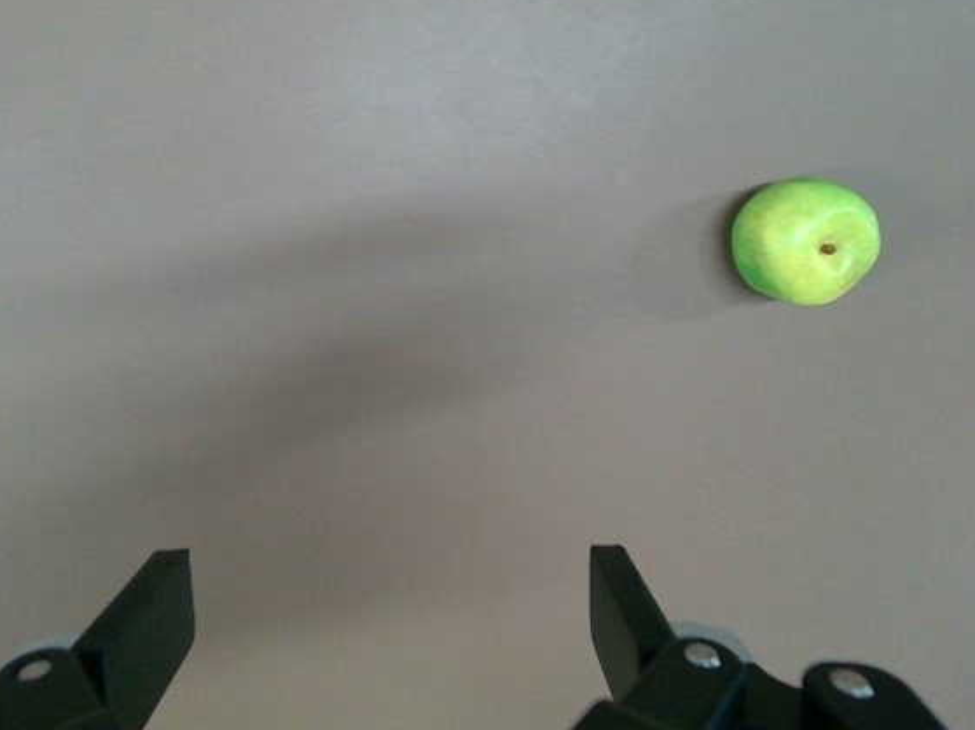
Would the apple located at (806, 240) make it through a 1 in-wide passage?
no
